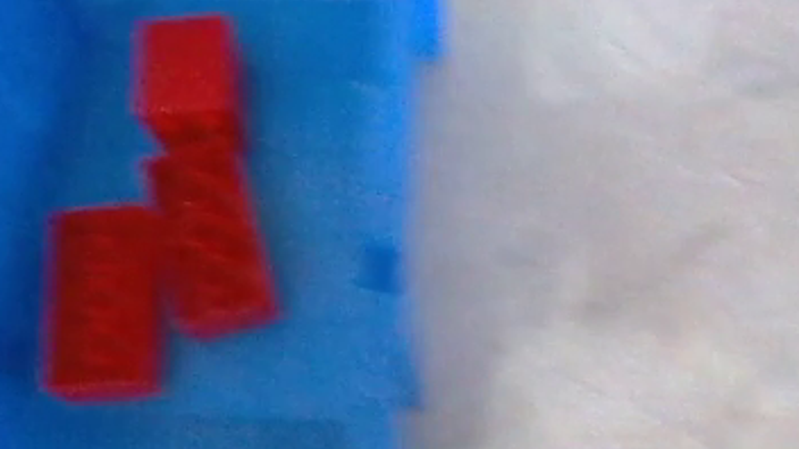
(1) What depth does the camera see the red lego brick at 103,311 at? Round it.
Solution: 30 cm.
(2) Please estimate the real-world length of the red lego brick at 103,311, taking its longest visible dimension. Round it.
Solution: 7 cm.
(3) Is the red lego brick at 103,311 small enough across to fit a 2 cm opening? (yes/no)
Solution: No.
